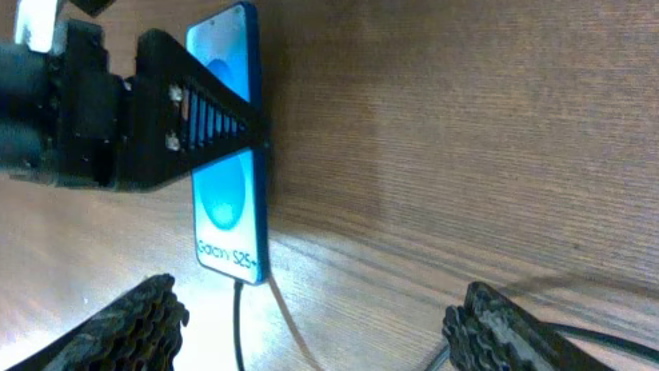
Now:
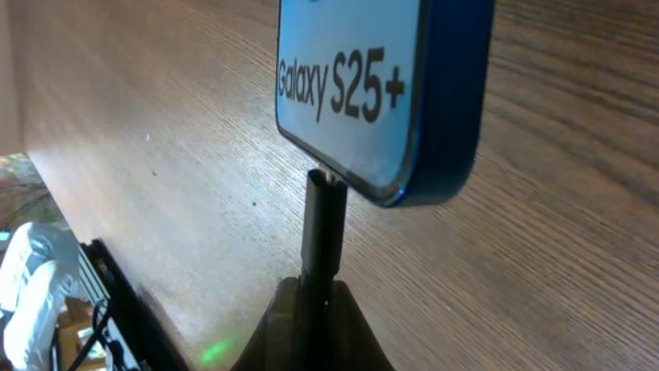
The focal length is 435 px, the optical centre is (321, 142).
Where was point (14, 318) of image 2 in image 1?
out of view
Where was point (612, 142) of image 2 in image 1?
[282, 233]
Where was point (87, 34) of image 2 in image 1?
[36, 236]
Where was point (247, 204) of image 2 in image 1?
hidden
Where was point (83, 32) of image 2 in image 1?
[33, 236]
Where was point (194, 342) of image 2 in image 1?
out of view
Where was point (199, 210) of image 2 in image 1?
hidden
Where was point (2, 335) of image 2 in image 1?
out of view
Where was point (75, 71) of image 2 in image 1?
[25, 267]
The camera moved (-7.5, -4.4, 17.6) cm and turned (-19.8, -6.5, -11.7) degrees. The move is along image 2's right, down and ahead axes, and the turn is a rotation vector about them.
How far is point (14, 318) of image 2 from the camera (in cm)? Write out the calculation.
Same point in image 1: out of view, so can't triangulate
Estimated depth ≈ 143.8 cm
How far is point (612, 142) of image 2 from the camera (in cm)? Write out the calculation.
Same point in image 1: (282, 233)
Lens distortion: small
With the camera's turn undone = (282, 233) rotated by (19.8, 6.5, 11.7) degrees = (330, 77)
Disparity in x = 330 - 612 = -282 px
Pixels from centre = 330 - 321 = 9 px
Depth = (focal length · move right - pixels from centre · move ahead) / disparity = (435 · (-7.5) - 9 · 17.6) / (-282) = (-3262.5 - 158.4) / (-282) = -3420.9 / (-282) = 12.1 cm
